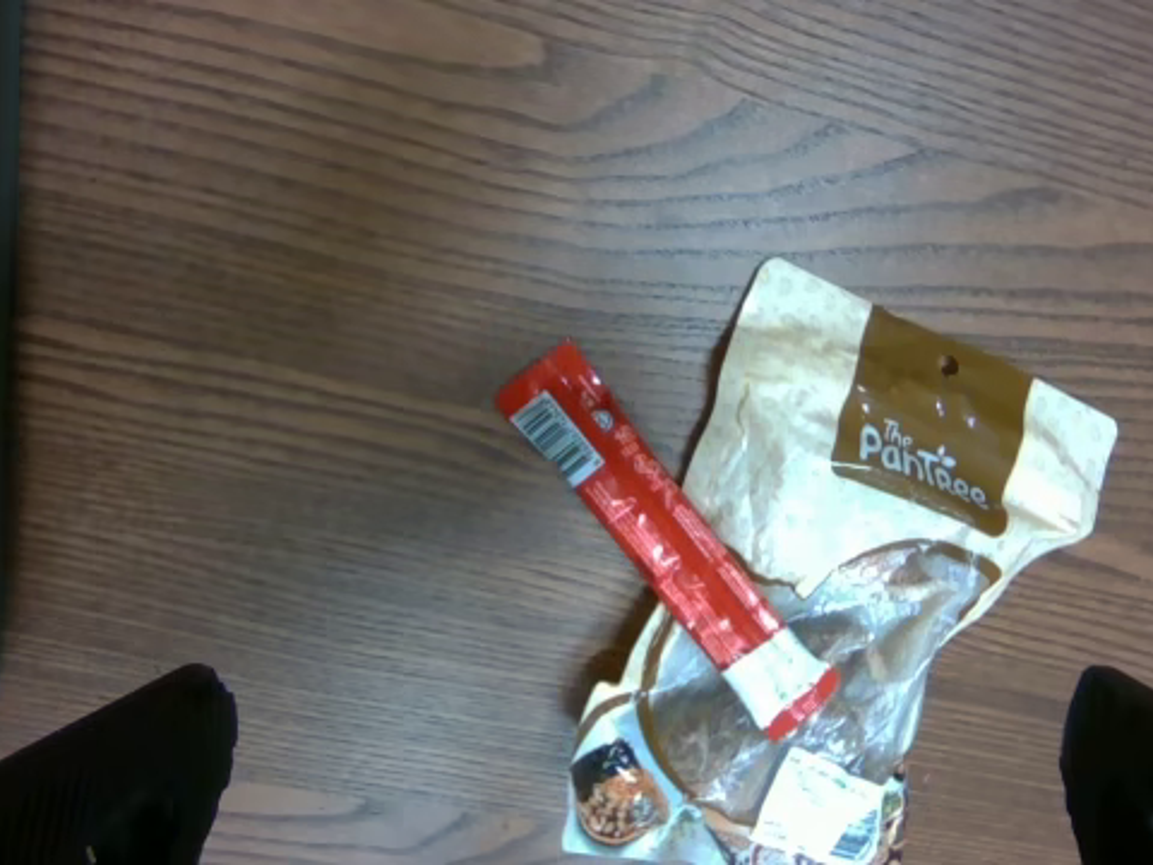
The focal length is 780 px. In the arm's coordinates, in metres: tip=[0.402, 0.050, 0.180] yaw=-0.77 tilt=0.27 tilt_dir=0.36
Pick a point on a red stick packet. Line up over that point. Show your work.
Red stick packet: pixel (556, 404)
Going straight down, the gripper lands at: (575, 423)
Error right in the image ≈ -0.006 m
Error up in the image ≈ 0.006 m
Image right, in the arm's axes = (cos(yaw), sin(yaw)) = (cos(-0.77), sin(-0.77)) = (0.718, -0.696)
Image up, in the arm's axes = (-sin(yaw), cos(yaw)) = (0.696, 0.718)
Move = error right × image right + error up × image up = -0.006 × (0.718, -0.696) + 0.006 × (0.696, 0.718) = (0.000, 0.008) m
New position = tip + move = (0.402, 0.050) + (0.000, 0.008) = (0.402, 0.058) m
Distance to move = √(0.000² + 0.008²) = 0.008 m
Already lined up (within 0.02 m)? 0.008 < 0.02, so yes
